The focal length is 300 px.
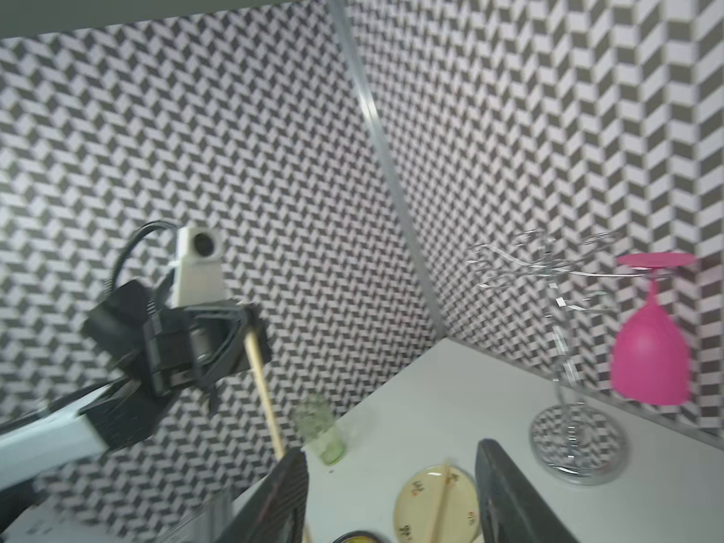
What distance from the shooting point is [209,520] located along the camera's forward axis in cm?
67.7

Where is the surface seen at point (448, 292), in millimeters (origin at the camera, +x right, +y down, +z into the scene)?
(248, 59, 847)

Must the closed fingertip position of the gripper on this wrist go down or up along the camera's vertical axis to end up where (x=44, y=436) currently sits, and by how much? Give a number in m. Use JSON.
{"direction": "down", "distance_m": 0.103}

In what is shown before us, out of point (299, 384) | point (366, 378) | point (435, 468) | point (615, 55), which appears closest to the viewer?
point (615, 55)

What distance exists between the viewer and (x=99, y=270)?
62.5 cm

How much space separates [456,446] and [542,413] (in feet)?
0.584

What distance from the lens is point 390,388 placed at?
83.9 centimetres

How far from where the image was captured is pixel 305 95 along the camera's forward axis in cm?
77.2

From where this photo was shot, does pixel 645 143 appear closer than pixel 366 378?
Yes

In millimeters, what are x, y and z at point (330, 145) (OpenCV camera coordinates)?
(-79, -306, 810)

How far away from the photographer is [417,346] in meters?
0.986

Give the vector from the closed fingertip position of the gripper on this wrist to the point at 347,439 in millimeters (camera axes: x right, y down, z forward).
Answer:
(-37, 329, 630)

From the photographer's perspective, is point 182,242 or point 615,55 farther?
point 615,55

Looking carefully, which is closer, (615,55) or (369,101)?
(615,55)

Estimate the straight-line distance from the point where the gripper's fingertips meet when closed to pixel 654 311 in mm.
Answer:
453

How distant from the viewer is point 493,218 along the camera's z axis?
615mm

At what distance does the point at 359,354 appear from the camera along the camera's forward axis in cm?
89.3

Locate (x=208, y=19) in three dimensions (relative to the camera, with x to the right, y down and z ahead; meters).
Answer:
(-0.322, -0.494, 0.674)

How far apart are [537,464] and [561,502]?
0.065 m

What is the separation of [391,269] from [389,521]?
1.917 ft

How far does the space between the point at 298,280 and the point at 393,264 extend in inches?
11.64

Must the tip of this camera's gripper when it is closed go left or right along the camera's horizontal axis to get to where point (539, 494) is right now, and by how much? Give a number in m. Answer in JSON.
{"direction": "right", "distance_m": 0.035}

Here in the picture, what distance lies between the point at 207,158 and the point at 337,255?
36.6 centimetres

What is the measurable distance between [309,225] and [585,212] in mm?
589

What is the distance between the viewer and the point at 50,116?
1.916ft

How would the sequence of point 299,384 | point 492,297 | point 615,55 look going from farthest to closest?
1. point 299,384
2. point 492,297
3. point 615,55

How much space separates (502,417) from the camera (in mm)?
613
